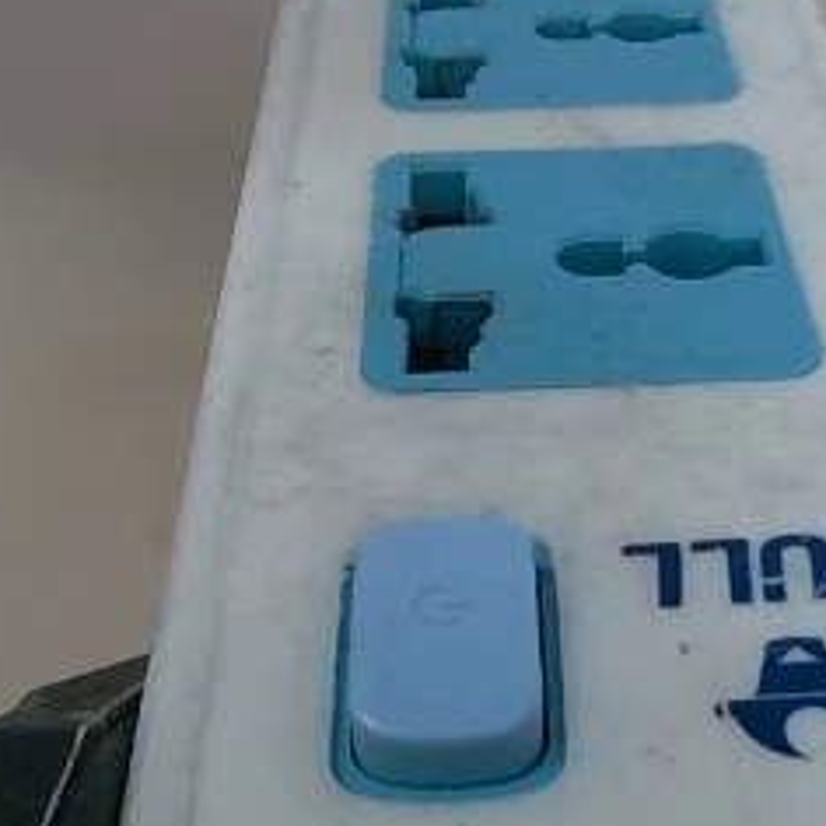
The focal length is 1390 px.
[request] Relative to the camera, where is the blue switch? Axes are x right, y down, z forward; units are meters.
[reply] (-0.002, 0.007, 0.071)
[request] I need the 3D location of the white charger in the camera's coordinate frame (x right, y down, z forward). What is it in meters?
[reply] (0.007, 0.011, 0.071)
